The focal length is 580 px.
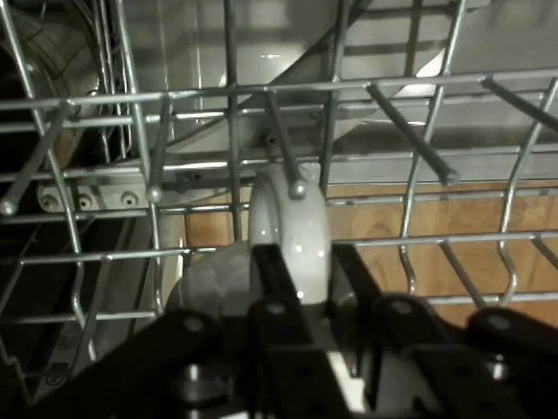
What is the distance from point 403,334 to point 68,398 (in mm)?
68

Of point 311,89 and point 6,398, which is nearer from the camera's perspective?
point 311,89

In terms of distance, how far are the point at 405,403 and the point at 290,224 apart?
0.065m

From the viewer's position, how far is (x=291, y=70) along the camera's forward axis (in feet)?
0.926

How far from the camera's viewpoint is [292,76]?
28.1 cm

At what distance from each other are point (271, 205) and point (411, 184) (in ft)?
0.396

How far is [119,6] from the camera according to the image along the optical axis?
20.6 cm

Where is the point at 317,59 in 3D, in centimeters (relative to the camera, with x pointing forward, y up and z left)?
(27.8, 6.9, -1.7)

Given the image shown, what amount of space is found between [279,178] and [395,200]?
4.73 inches

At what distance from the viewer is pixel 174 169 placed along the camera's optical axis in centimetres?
27.4

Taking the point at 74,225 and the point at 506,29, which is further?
the point at 506,29

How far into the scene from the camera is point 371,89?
9.30 inches

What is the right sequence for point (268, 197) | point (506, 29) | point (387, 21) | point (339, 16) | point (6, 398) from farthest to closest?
1. point (506, 29)
2. point (6, 398)
3. point (387, 21)
4. point (339, 16)
5. point (268, 197)

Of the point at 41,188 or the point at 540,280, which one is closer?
the point at 41,188

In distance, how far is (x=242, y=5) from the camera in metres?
0.642

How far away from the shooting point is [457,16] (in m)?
0.227

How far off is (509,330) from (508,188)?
0.182m

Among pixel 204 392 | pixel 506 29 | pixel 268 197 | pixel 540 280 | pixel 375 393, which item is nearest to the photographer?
pixel 204 392

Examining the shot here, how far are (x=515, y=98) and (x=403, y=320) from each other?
0.403 ft

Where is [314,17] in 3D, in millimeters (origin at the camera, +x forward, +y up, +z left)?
(656, 209, -37)

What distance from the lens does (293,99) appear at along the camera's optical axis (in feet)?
0.841

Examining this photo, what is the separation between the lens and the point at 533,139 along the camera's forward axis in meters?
0.271

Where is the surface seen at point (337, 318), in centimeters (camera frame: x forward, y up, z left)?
(16.4, -3.0, -1.6)
